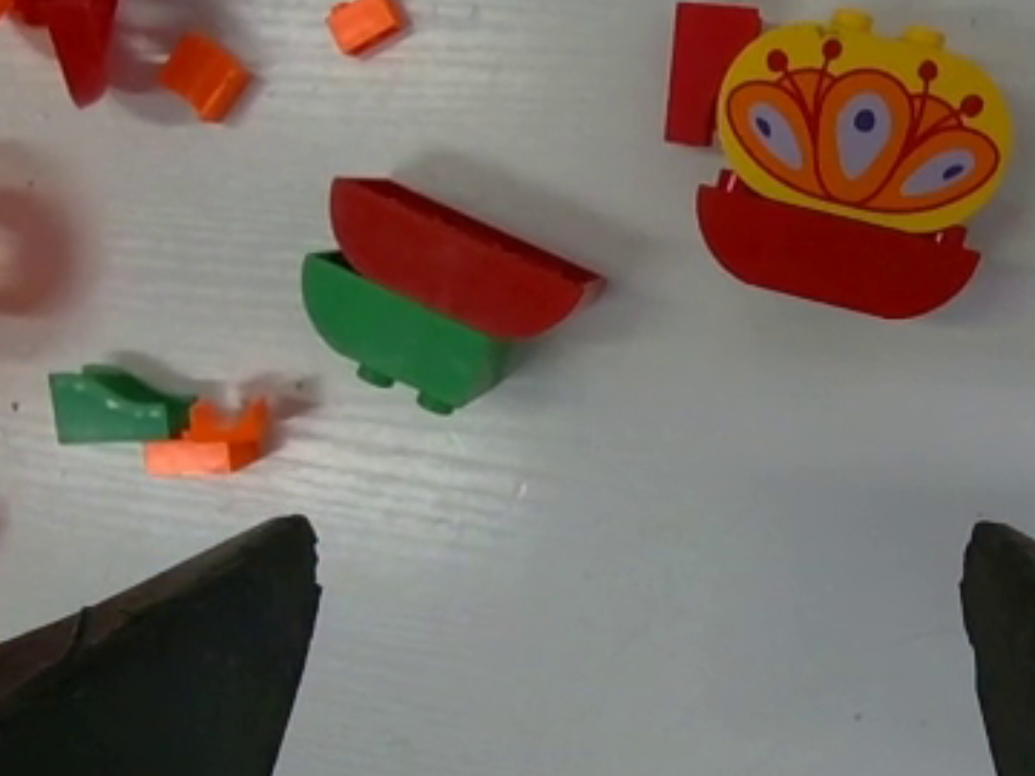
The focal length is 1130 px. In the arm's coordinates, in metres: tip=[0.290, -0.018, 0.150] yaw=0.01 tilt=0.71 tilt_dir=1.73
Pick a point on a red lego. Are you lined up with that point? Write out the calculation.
Red lego: at (714, 35)
Spot straight below the gripper: (730, 384)
Error right in the image ≈ -0.003 m
Error up in the image ≈ 0.082 m
Image right, in the arm's axes = (cos(yaw), sin(yaw)) = (cos(0.01), sin(0.01)) = (1.000, 0.010)
Image up, in the arm's axes = (-sin(yaw), cos(yaw)) = (-0.010, 1.000)
Move = error right · image right + error up · image up = -0.003 · (1.000, 0.010) + 0.082 · (-0.010, 1.000) = (-0.004, 0.082) m
Goal = tip + move = (0.290, -0.018) + (-0.004, 0.082) = (0.286, 0.064) m
Distance to move = √((-0.004)² + 0.082²) = 0.082 m
Lined up (within 0.02 m)? 0.082 ≥ 0.02, so no
